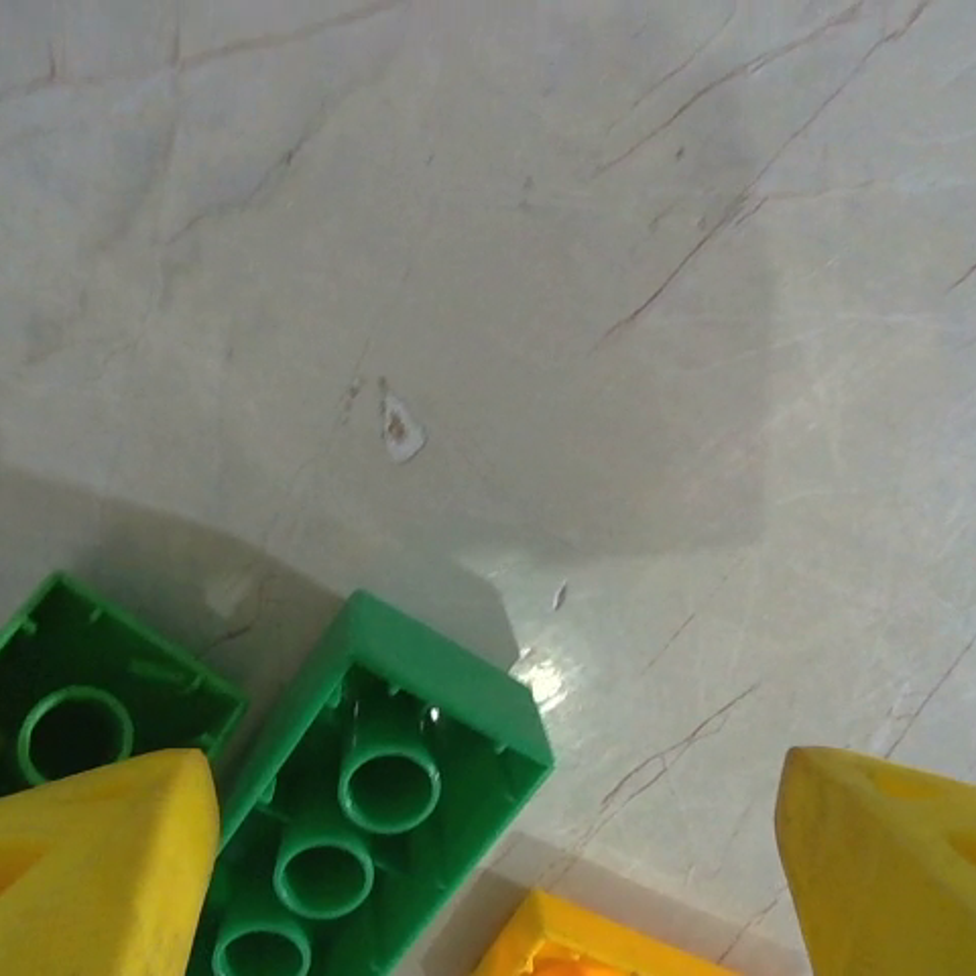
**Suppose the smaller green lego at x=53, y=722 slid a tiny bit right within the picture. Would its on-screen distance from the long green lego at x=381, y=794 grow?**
no

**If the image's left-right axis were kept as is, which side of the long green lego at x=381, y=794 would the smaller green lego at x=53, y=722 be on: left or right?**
left

